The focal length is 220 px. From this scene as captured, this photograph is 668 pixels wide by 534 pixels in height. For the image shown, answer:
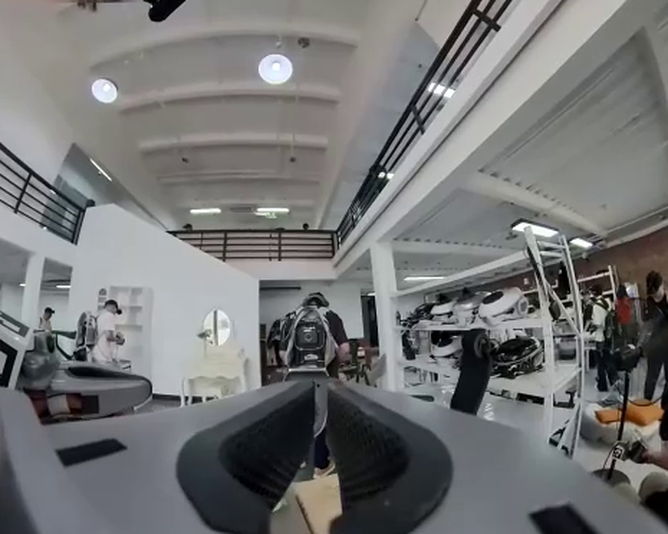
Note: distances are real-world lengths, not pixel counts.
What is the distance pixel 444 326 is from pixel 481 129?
1.627 metres

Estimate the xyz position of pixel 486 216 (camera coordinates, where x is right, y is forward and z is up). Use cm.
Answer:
(229.4, 290.6, 77.9)

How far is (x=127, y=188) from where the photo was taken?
14.885 ft

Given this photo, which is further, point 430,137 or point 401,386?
point 401,386

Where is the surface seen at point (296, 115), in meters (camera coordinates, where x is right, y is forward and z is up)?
(-0.893, 4.811, 3.809)

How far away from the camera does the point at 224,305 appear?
10.805 feet

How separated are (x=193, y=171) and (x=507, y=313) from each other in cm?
802.2

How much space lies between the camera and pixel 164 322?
9.463 feet

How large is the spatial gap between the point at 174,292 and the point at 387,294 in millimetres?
3359

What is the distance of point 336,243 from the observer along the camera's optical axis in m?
5.787

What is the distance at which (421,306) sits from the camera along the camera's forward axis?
2445 mm

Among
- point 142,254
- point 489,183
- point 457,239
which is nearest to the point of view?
point 489,183

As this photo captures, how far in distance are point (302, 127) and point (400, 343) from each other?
555.7 cm

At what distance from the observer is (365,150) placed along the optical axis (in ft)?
18.870

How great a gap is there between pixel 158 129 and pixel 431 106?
6412 millimetres

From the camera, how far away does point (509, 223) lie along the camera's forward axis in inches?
121.40

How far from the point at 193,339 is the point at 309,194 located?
20.844 feet

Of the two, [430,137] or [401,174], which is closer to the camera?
[430,137]

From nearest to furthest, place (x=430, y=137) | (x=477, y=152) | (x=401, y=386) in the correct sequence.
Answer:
(x=477, y=152) < (x=430, y=137) < (x=401, y=386)

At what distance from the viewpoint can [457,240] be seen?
3886 millimetres

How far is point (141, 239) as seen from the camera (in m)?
3.095

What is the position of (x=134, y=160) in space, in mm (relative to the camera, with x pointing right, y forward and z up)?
(-5690, 4522, 3174)

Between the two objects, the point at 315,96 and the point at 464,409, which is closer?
the point at 464,409
